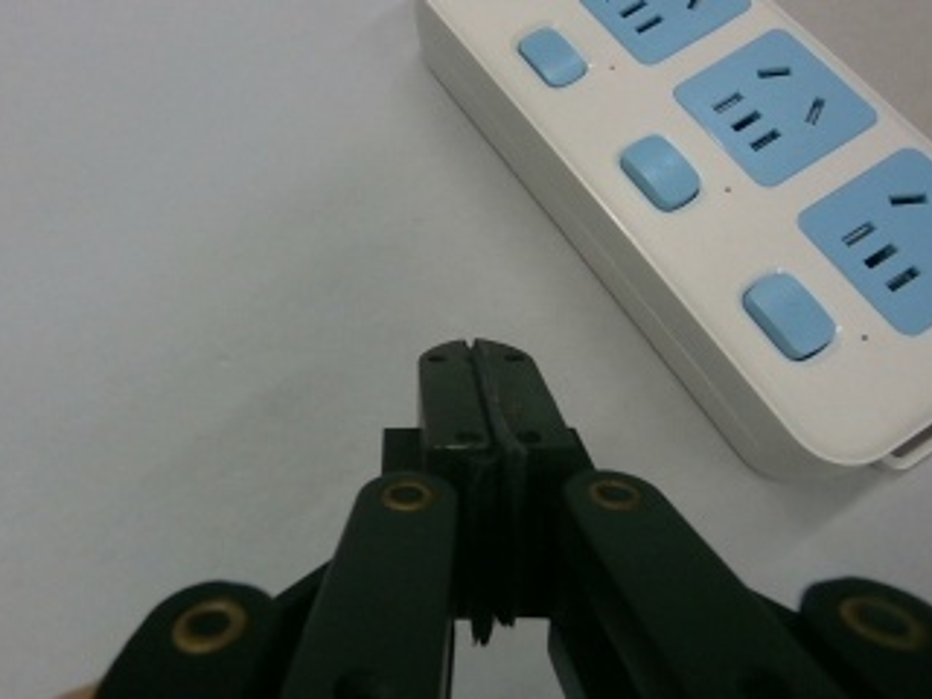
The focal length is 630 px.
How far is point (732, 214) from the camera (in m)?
0.140
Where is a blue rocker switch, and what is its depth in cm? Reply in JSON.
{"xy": [656, 170], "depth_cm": 14.3}
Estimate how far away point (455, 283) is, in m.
0.174
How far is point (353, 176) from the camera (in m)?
0.187
